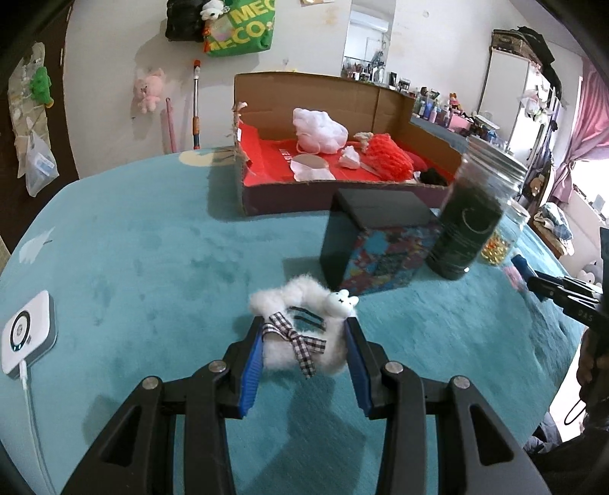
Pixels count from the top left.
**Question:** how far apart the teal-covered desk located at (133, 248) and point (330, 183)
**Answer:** around 19.8 cm

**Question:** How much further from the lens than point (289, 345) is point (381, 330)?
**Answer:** around 4.0 cm

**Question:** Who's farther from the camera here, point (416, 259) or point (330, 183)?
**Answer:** point (330, 183)

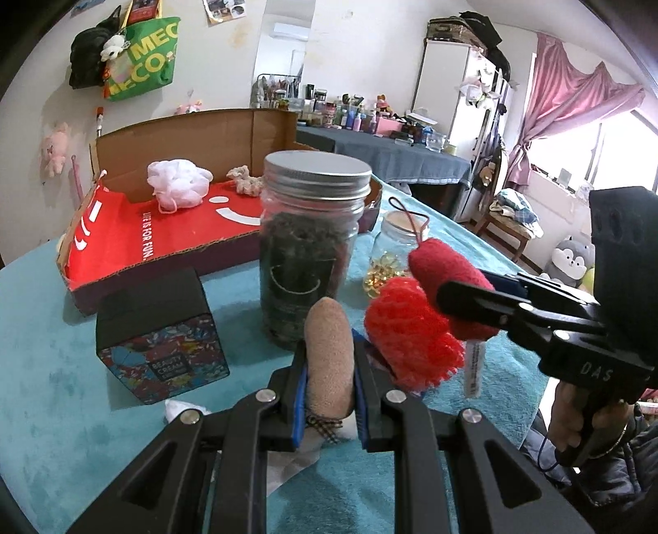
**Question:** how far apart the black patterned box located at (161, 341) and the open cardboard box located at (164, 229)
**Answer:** around 23.6 cm

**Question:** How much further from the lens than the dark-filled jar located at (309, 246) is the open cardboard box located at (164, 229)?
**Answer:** around 14.4 cm

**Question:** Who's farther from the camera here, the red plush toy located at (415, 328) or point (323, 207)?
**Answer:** the red plush toy located at (415, 328)

